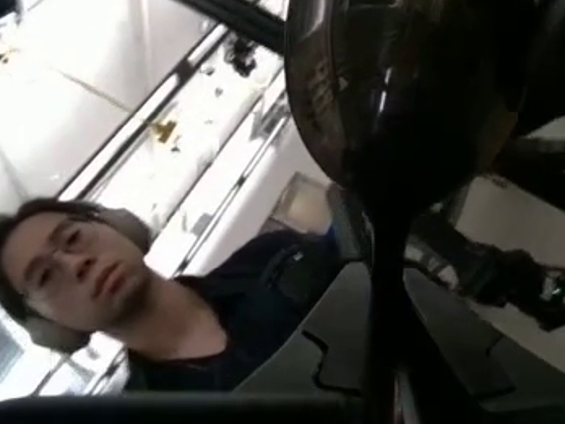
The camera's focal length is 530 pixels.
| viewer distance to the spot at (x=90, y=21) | 3.1 metres. |
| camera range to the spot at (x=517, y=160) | 0.5 metres. |
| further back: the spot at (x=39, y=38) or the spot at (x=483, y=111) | The spot at (x=39, y=38). |
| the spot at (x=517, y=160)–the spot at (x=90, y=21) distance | 3.1 metres. |
